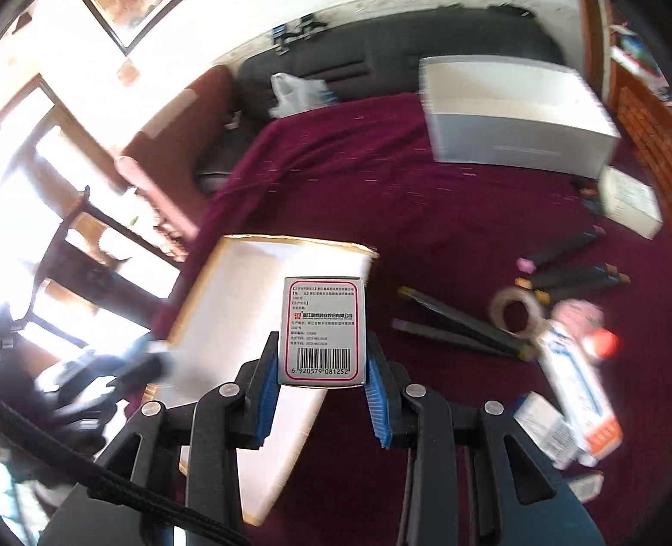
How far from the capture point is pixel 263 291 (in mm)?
338

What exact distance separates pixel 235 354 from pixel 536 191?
0.455 m

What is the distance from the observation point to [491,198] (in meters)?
0.295

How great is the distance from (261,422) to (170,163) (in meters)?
1.419

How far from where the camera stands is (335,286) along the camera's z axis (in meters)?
0.109

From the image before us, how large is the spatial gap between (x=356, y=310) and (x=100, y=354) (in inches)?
7.22

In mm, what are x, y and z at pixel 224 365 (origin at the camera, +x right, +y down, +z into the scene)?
(-141, 118, 302)

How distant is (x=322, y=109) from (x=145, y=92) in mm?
2084

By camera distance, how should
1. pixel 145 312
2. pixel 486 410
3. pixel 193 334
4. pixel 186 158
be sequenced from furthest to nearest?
1. pixel 186 158
2. pixel 145 312
3. pixel 193 334
4. pixel 486 410

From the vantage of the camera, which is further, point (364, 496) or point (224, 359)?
point (224, 359)

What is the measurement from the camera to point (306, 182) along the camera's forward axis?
0.426 m

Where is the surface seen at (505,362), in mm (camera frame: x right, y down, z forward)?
(164, 85, 207)

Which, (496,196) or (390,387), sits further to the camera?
(496,196)

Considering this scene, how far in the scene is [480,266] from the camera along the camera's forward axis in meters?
0.263

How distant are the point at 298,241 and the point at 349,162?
186mm

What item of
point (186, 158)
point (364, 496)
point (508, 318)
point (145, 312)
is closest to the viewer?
point (364, 496)

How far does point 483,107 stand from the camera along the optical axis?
1.141 feet

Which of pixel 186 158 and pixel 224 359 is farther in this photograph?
pixel 186 158

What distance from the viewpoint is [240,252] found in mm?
374

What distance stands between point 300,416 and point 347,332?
0.627 ft

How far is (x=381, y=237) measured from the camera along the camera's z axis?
32.4cm

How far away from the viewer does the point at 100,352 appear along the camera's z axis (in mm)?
129

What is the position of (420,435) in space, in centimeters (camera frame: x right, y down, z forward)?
(2.3, 4.2, 5.7)
